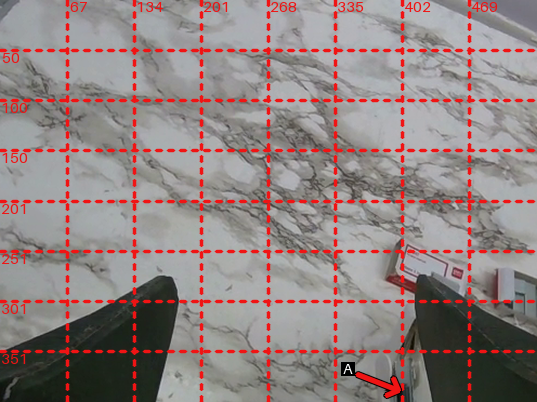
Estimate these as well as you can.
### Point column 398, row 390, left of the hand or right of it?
Easy: right.

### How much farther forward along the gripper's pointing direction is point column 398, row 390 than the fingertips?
52 mm forward.

